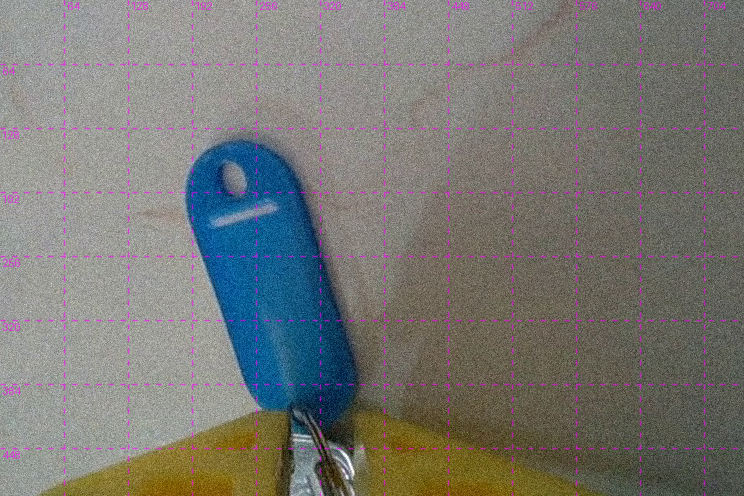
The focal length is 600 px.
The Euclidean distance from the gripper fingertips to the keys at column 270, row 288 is 2.5 cm.
